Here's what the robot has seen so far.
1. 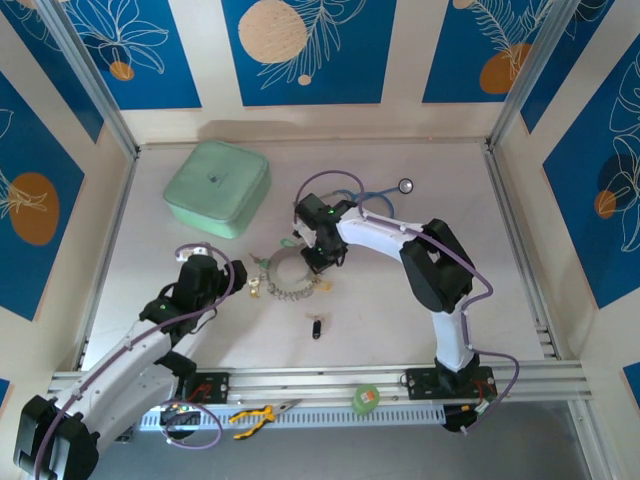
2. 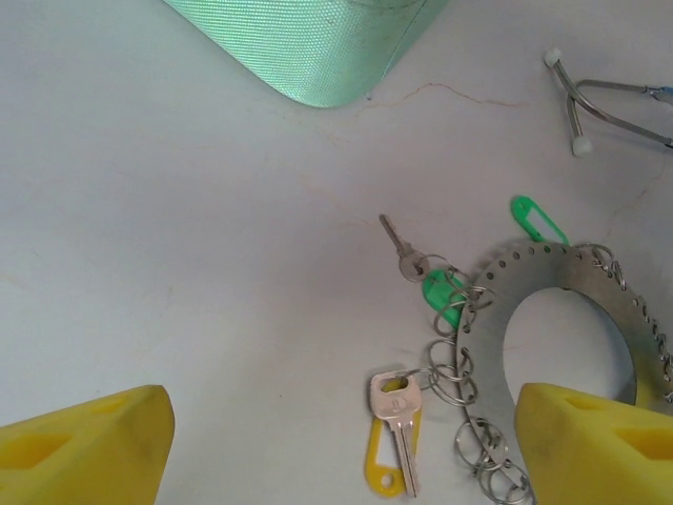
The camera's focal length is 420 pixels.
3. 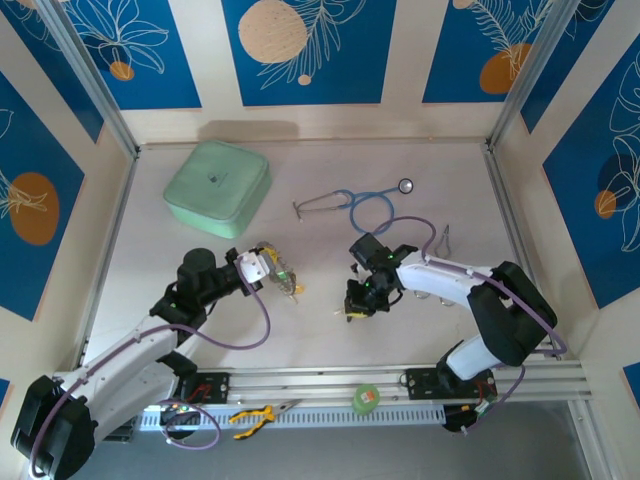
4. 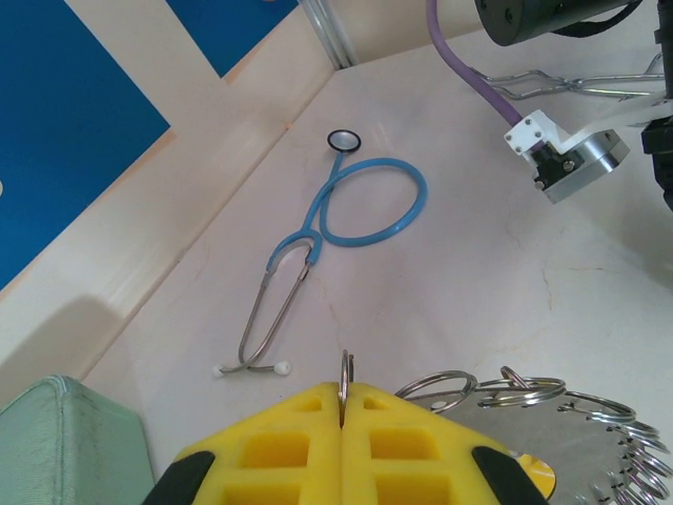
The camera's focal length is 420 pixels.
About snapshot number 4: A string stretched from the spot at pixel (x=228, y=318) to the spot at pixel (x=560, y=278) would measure 31.7 cm.
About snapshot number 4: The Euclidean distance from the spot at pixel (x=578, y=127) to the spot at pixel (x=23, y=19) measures 61.0 cm.
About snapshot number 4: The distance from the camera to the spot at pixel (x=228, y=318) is 44.3 cm.
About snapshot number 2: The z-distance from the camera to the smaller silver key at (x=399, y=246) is 21.6 cm.
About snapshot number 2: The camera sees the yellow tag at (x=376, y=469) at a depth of 17.8 cm.
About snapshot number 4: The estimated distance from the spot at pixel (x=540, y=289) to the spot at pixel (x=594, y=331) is 4.6 cm.
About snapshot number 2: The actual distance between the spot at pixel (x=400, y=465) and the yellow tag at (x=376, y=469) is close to 1.1 cm.
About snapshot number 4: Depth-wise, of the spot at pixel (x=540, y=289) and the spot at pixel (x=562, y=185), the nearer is the spot at pixel (x=562, y=185).
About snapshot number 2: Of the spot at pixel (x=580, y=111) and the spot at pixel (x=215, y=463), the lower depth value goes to the spot at pixel (x=215, y=463).
